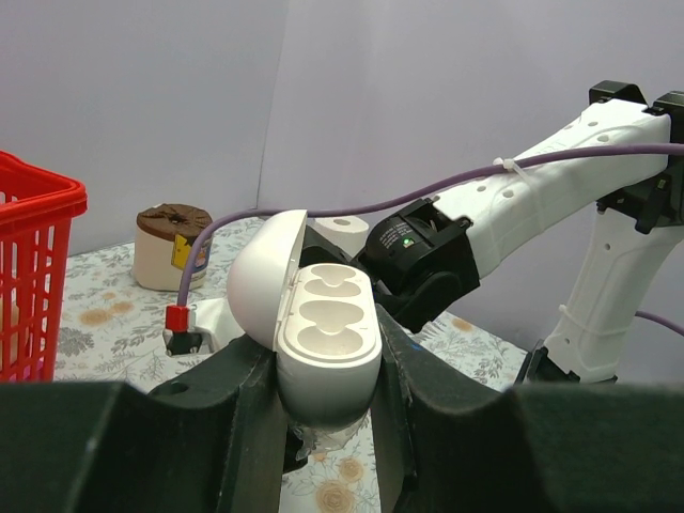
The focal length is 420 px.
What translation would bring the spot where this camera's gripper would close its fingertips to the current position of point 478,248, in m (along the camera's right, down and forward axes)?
(0.109, -0.027, 0.162)

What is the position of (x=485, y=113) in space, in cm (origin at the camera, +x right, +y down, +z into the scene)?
(27.4, -26.4, 75.0)

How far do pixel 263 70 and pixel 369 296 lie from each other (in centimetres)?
95.1

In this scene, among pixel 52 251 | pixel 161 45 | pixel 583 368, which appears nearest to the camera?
pixel 52 251

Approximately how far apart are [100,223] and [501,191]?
0.721 meters

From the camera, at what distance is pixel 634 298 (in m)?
0.421

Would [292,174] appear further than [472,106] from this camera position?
Yes

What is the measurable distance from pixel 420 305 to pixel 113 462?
27.7cm

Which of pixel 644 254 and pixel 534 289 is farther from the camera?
pixel 534 289

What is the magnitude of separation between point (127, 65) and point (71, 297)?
0.393m

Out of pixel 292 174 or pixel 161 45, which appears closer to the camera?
pixel 161 45

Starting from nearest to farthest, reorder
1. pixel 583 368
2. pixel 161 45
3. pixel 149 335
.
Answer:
pixel 583 368 < pixel 149 335 < pixel 161 45

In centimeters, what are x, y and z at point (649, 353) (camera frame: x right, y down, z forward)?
(54.3, 15.9, 71.1)

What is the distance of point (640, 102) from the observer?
35.1 cm

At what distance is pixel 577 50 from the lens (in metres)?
0.651

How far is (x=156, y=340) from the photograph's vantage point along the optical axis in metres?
0.579

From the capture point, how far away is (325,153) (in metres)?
0.960

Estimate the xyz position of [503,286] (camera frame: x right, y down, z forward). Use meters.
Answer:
(0.332, 0.052, 0.815)

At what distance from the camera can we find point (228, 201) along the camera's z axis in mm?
1025

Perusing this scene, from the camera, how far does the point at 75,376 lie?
49.2 cm

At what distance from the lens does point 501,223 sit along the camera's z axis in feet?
1.028

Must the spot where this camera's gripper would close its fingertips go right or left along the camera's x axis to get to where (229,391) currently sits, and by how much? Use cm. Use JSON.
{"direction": "left", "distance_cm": 1.6}

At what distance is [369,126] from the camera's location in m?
0.882

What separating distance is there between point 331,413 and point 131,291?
26.07 inches

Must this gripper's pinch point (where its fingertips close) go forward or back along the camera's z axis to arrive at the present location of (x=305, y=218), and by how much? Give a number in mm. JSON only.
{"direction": "back", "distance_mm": 26}

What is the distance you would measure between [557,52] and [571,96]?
7.3 cm

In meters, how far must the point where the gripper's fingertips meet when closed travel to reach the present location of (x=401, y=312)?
0.159
